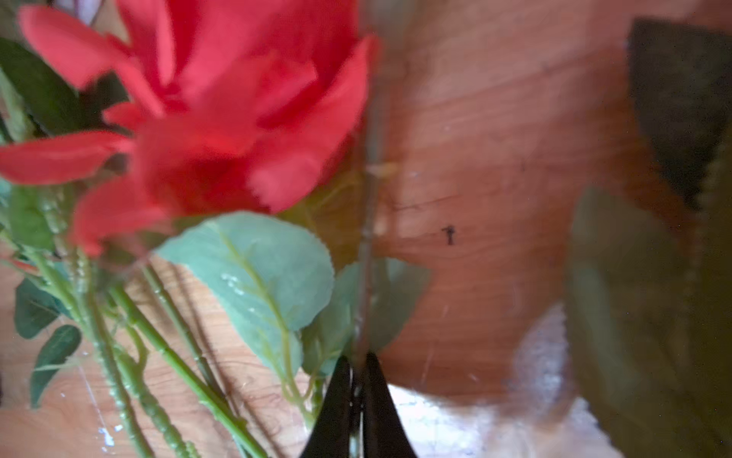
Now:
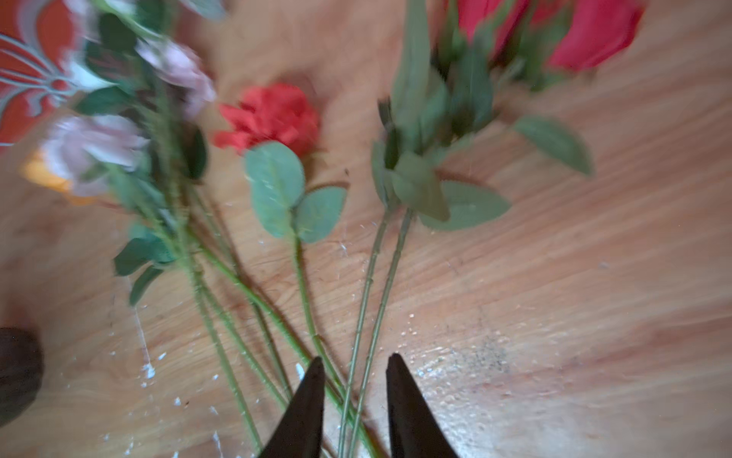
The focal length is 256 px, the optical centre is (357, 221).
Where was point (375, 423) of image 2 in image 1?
out of view
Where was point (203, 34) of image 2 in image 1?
out of view
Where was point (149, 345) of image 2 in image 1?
[101, 406]
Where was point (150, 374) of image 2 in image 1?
[109, 442]
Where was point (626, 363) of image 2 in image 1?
out of view
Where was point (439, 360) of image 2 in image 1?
out of view
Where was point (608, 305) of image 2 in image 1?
out of view
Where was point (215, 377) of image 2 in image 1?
out of view
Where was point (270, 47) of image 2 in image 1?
out of view
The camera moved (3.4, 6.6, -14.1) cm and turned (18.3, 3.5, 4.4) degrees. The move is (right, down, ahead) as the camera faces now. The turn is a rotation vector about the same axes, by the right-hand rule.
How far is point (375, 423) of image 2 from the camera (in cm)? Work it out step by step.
Same point in image 1: out of view, so can't triangulate
Depth ≈ 18.7 cm
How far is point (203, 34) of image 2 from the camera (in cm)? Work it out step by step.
Same point in image 1: out of view, so can't triangulate
Depth ≈ 28.9 cm
